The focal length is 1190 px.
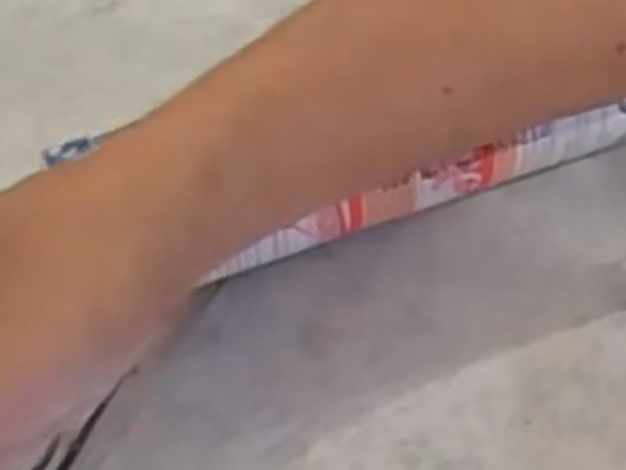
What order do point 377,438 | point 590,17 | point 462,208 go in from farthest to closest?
1. point 462,208
2. point 377,438
3. point 590,17

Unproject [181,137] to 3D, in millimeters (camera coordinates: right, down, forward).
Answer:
(-31, -23, 278)

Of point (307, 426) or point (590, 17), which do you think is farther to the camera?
point (307, 426)

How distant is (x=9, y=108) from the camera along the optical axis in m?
0.409

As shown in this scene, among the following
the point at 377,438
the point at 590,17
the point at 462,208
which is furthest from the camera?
the point at 462,208

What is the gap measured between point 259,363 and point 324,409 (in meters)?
0.024

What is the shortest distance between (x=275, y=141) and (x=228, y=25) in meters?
0.163

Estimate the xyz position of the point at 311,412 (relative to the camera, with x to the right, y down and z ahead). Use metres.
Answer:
(0.000, 0.051, 0.348)

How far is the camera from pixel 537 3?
0.297 m

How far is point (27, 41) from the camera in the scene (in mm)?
424

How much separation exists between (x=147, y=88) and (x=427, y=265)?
4.74 inches

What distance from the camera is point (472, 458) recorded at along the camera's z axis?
1.117ft

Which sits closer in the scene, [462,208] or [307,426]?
[307,426]

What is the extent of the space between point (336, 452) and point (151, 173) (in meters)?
0.112

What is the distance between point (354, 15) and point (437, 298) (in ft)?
0.355

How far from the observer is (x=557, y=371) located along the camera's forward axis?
0.355 m

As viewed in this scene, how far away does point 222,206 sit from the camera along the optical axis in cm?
27.9

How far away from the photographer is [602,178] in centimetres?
39.3

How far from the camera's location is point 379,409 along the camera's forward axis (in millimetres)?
349

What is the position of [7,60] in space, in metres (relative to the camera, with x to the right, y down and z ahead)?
(-0.107, -0.062, 0.418)

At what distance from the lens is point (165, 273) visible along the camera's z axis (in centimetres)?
27.0

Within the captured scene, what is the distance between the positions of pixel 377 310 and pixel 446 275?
0.026 m
